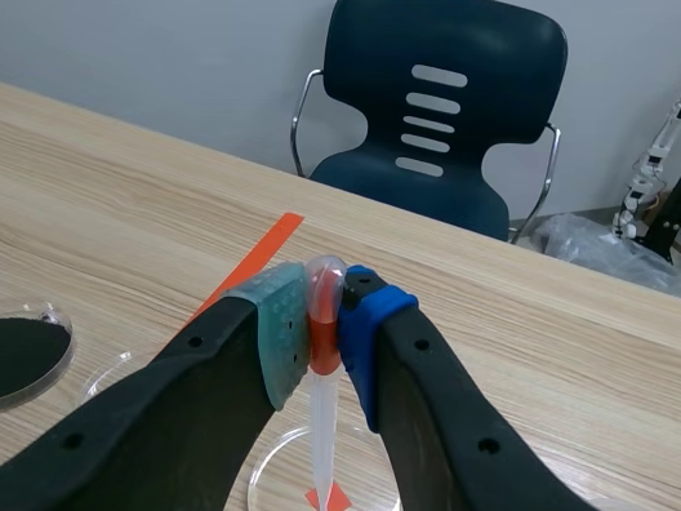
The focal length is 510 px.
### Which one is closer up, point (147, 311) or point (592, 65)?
point (147, 311)

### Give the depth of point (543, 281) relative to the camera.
45.2 centimeters

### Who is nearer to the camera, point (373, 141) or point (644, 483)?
point (644, 483)

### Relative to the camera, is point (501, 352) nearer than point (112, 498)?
no

